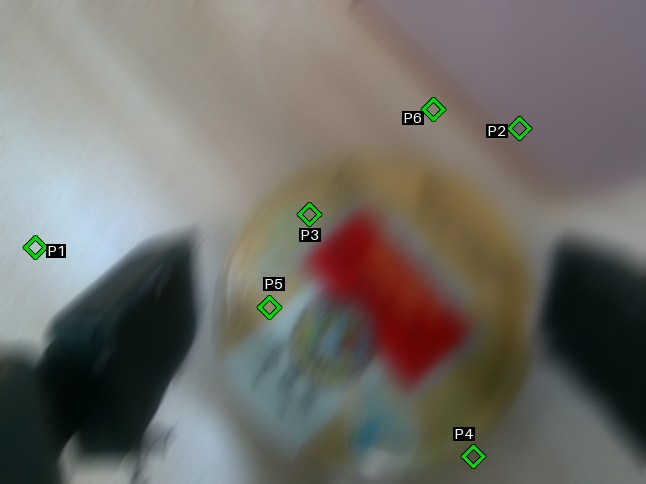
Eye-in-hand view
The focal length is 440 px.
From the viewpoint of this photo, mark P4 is 0.11 m away.
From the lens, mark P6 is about 0.13 m away.
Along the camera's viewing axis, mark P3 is 0.10 m out.
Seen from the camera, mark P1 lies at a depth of 0.12 m.
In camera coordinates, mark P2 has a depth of 0.11 m.
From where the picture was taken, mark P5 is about 0.10 m away.
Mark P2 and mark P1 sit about 0.13 m from each other.
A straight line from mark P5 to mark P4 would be 0.07 m long.
